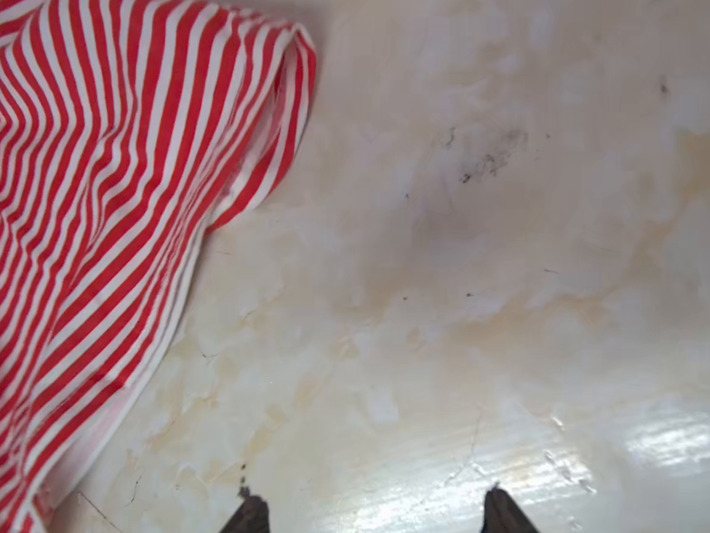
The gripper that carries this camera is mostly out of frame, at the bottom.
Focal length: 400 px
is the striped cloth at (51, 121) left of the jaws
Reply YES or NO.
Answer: YES
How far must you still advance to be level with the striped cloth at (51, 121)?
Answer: About 15.5 cm.
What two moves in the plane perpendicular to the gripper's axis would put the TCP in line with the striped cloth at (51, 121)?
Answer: Left 15.9 cm, up 6.4 cm.
